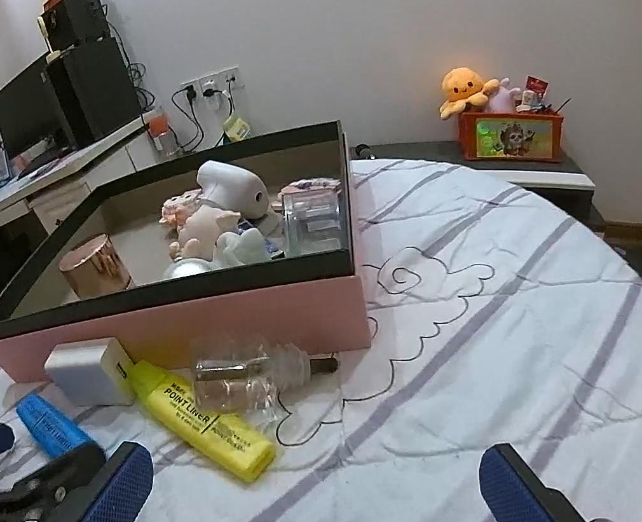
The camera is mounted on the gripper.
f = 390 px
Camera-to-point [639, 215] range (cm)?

125.0 cm.

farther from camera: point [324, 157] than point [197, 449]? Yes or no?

Yes.

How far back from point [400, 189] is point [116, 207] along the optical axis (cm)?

6.9 cm.

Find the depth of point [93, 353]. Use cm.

18.3 cm.

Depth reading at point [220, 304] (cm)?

18.2 cm.

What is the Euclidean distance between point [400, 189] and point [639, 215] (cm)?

157.8 cm.

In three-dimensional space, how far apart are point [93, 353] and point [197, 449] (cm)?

8.0 cm.

